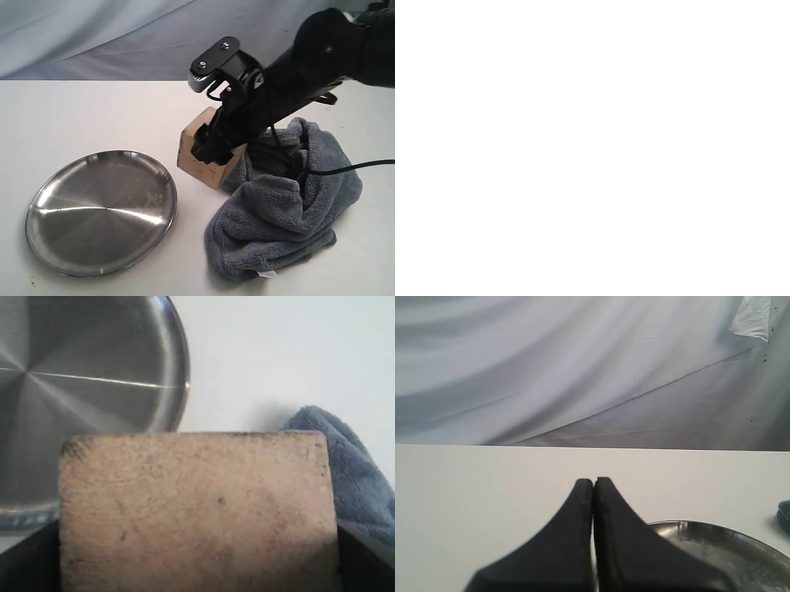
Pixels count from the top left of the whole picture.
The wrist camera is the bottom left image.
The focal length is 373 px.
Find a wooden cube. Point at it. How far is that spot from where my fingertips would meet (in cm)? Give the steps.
Where the fingertips would meet: at (201, 568), depth ≈ 12.0 cm
Wooden cube: at (197, 547), depth ≈ 10.5 cm
Ahead = object depth - fingertip depth = 10.5 - 12.0 = -1.5 cm
Right of the fingertips ≈ -0.1 cm
Down from the fingertips ≈ -1.0 cm
Straight-line distance = √(ahead² + right² + down²) = √((-1.5)² + (-0.1)² + (-1.0)²) = 1.8 cm
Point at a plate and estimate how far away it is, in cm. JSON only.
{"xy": [54, 410], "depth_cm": 29.0}
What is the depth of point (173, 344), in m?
0.307
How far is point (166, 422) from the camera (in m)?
0.293
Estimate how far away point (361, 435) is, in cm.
30.8
